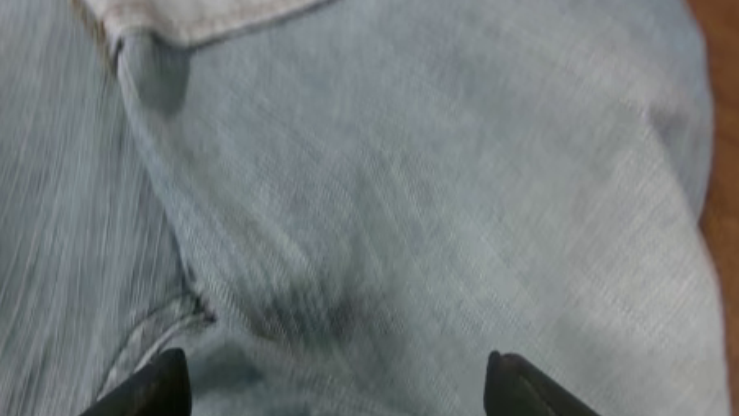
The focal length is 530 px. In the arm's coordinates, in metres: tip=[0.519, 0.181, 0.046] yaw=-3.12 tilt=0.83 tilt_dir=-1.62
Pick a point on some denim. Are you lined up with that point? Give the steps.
Denim: pixel (346, 189)
Spot straight below the gripper: (334, 386)
Offset right in the picture ~ 0.003 m
Offset up in the picture ~ 0.058 m
Picture right, in the arm's axes = (cos(yaw), sin(yaw)) = (cos(-3.12), sin(-3.12)) = (-1.000, -0.022)
Picture up, in the arm's axes = (-sin(yaw), cos(yaw)) = (0.022, -1.000)
Move = offset right * picture right + offset up * picture up = 0.003 * (-1.000, -0.022) + 0.058 * (0.022, -1.000) = (-0.002, -0.058) m
Target = tip + move = (0.519, 0.181) + (-0.002, -0.058) = (0.517, 0.123) m
Distance to move = sqrt((-0.002)**2 + (-0.058)**2) = 0.058 m
Lined up (within 0.02 m)? 0.058 >= 0.02, so no
